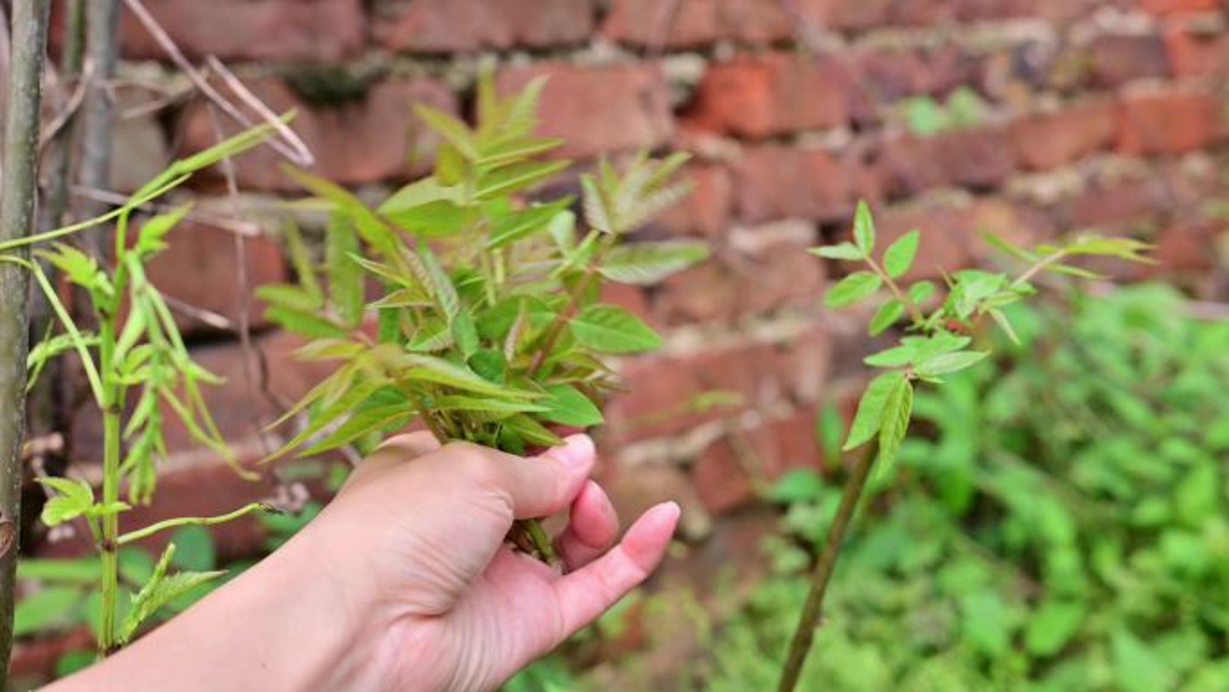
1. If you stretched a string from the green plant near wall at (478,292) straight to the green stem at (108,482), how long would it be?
0.7 feet.
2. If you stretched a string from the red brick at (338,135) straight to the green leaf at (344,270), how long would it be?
2.0 feet.
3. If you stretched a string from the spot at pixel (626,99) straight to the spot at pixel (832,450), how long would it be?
1.6 feet.
